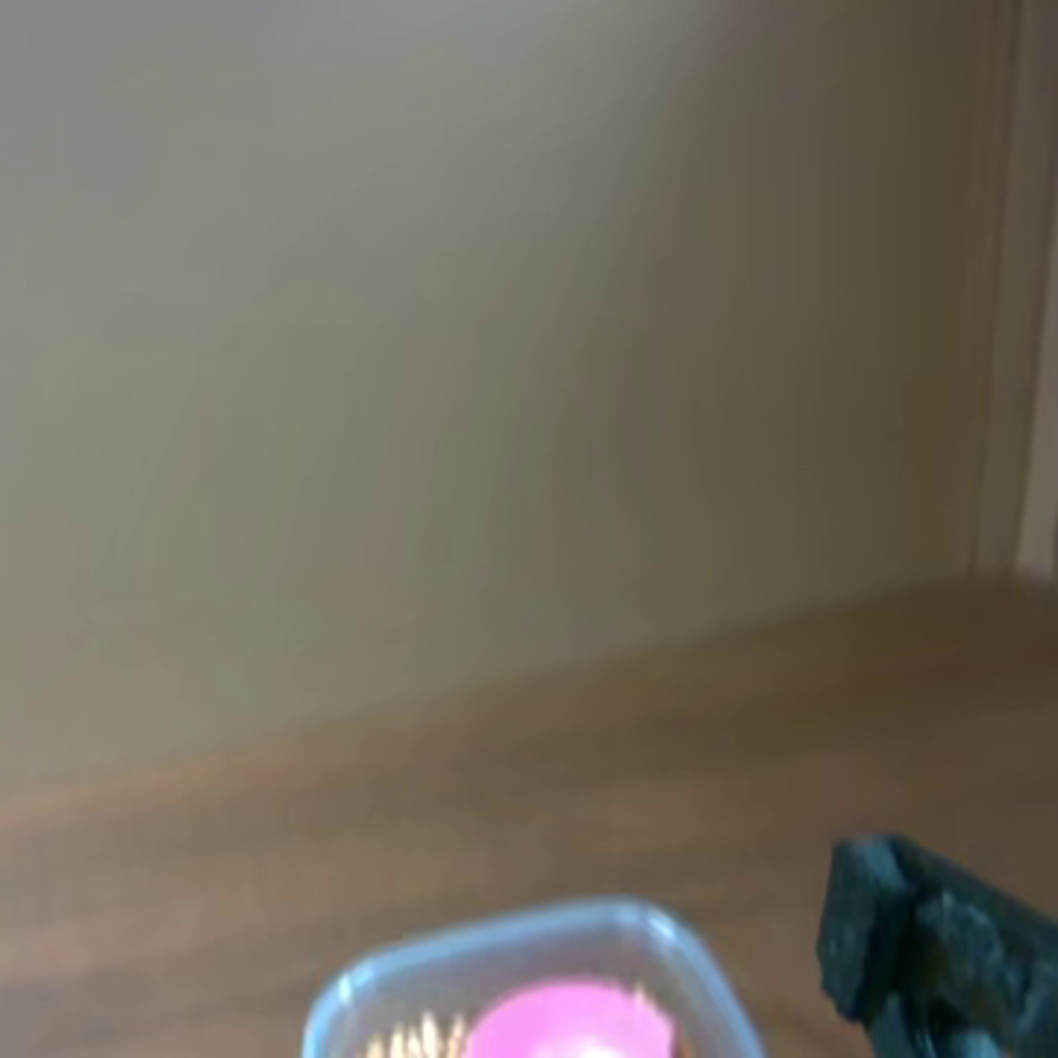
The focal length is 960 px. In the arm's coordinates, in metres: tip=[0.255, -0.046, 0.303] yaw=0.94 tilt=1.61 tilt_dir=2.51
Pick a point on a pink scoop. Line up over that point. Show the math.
Pink scoop: at (562, 1018)
Spot straight below the gripper: below the image
Error right in the image ≈ 0.022 m
Error up in the image ≈ 0.198 m
Image right, in the arm's axes = (cos(yaw), sin(yaw)) = (cos(0.94), sin(0.94)) = (0.590, 0.808)
Image up, in the arm's axes = (-sin(yaw), cos(yaw)) = (-0.808, 0.590)
Move = error right × image right + error up × image up = 0.022 × (0.590, 0.808) + 0.198 × (-0.808, 0.590) = (-0.147, 0.135) m
New position = tip + move = (0.255, -0.046) + (-0.147, 0.135) = (0.108, 0.089) m
Distance to move = √((-0.147)² + 0.135²) = 0.200 m
Lined up already (within 0.02 m)? 0.200 ≥ 0.02, so no
